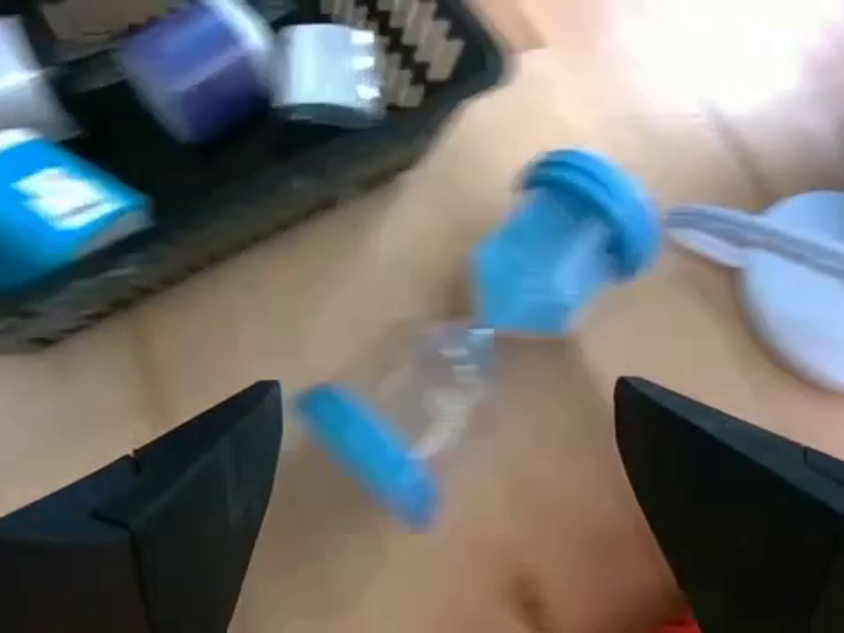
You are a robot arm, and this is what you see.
Input: What's the planar correction from the current tool axis to the black tray near (199, 229)?
Output: 6 centimeters left and 3 centimeters up, roughly.
Input: Ignoring left-right and up-down, how far ahead of the fingers along the approach axis is the black tray near (199, 229)?
Output: Something like 3 centimeters.
